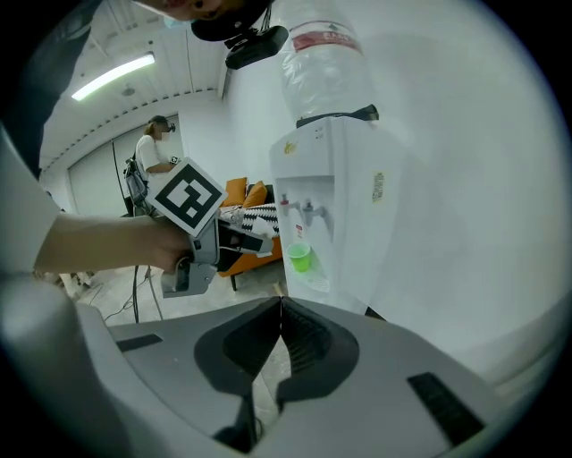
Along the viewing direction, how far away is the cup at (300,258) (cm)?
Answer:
Approx. 38 cm
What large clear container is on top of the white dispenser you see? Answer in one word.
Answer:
Bottle
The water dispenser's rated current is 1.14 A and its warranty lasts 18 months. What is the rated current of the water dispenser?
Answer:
1.14 A
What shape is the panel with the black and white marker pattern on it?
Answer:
The panel is square.
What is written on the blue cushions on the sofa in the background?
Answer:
The cushions on the sofa are orange, not blue, and no writing can be made out on them.
